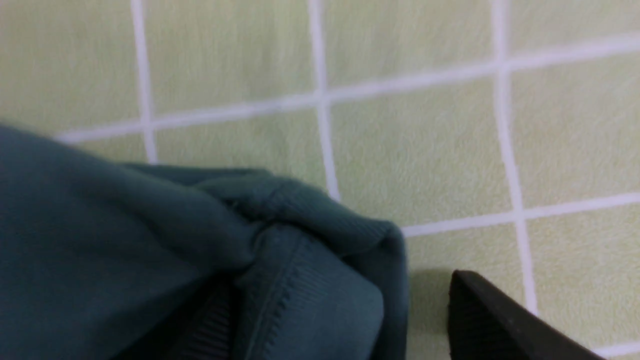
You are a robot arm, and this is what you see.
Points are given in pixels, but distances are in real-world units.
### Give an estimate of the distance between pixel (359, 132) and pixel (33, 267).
3.3 in

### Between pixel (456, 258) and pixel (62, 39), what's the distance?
4.5 in

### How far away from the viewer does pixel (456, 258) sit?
4.5 in

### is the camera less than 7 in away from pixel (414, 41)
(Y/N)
Y

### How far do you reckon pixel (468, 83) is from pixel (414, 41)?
0.7 in

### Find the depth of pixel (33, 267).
4.2 in

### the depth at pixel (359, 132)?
4.5 in

